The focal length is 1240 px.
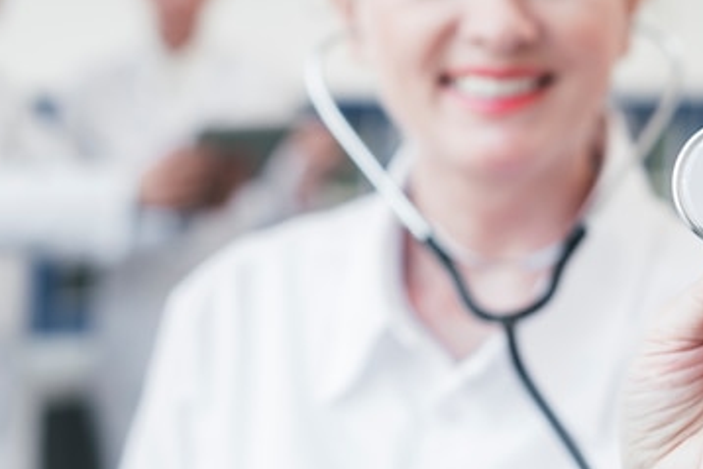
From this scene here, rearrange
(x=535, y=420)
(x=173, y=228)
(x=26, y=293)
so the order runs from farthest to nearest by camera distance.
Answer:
1. (x=26, y=293)
2. (x=173, y=228)
3. (x=535, y=420)

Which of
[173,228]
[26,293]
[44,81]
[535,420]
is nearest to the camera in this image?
[535,420]

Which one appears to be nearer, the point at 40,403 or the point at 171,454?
the point at 171,454

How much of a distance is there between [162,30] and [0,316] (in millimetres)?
751

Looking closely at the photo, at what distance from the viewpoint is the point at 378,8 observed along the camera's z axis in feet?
2.64

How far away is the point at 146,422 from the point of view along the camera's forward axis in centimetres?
86

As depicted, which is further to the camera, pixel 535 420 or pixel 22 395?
pixel 22 395

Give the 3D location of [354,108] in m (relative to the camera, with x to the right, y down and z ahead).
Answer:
(0.01, -0.25, 2.45)

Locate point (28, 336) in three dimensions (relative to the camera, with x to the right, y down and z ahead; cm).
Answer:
(-59, 19, 228)

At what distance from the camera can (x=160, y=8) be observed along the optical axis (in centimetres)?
241

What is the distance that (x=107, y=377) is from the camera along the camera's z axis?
2157mm

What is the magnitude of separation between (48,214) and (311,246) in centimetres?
94

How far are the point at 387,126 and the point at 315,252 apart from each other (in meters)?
1.63

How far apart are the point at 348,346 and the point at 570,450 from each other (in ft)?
0.67

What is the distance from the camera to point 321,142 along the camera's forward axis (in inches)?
86.4

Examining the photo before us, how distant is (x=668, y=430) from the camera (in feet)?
1.60

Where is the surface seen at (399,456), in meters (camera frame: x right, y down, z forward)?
(0.03, 0.14, 0.77)

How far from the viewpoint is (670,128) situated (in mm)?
2702

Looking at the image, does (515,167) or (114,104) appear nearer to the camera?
(515,167)

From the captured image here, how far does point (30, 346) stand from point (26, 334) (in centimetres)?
10

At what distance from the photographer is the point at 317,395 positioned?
805 mm

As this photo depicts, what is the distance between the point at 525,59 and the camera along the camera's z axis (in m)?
0.75

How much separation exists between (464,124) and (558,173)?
3.2 inches
